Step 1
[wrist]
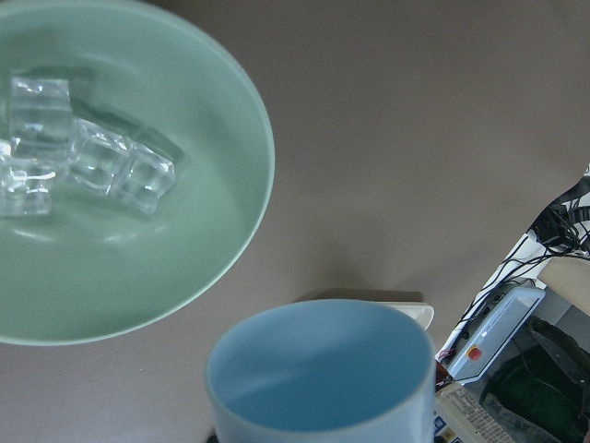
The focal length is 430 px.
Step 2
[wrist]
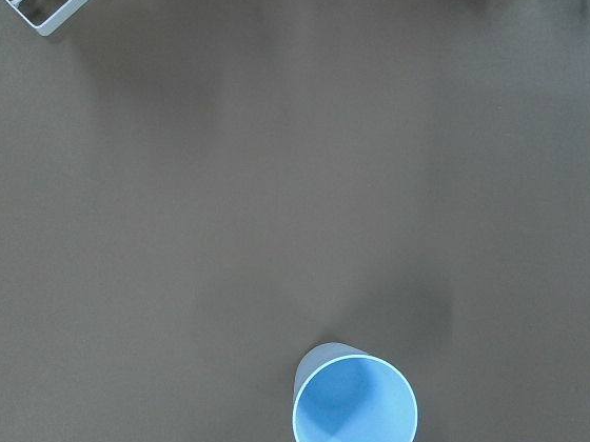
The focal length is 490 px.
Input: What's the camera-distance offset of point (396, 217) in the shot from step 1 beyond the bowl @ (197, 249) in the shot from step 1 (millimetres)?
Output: 134 millimetres.
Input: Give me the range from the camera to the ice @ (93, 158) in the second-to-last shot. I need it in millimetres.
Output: 197 millimetres.
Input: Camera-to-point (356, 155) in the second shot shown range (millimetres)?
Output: 384 millimetres.
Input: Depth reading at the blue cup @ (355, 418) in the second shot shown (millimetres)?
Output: 357 millimetres.
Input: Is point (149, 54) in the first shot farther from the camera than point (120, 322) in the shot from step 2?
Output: No.
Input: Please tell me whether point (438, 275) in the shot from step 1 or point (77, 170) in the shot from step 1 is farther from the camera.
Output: Point (438, 275) in the shot from step 1.
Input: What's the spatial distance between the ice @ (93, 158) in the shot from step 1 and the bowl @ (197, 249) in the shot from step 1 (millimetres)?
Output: 67 millimetres.
